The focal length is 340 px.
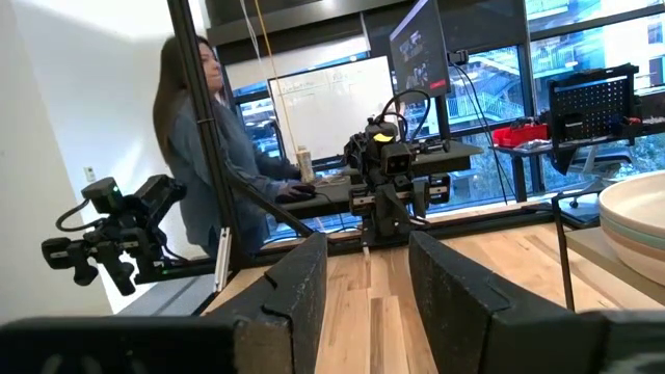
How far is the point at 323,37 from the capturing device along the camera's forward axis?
347.3cm

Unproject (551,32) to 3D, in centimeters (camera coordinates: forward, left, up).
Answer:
(335.8, -212.8, 155.1)

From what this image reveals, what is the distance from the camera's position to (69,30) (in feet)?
6.89

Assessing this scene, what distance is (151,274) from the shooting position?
0.84 m

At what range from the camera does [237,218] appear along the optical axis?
2.642ft

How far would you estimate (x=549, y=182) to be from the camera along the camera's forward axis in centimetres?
336.4

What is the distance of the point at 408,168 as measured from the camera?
2.001ft

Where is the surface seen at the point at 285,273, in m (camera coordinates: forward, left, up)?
(0.074, 0.012, -0.019)

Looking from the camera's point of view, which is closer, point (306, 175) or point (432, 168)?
point (432, 168)

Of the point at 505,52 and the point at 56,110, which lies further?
the point at 505,52

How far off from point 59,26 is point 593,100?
10.936 feet

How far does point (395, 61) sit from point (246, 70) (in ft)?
8.34

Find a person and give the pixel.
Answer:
(185, 152)

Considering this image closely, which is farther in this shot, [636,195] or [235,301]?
[636,195]

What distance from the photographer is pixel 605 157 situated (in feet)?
10.03

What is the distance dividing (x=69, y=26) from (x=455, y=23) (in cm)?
323.4

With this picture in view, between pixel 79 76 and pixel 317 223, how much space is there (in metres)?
2.04

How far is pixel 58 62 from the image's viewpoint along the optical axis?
202.7 centimetres
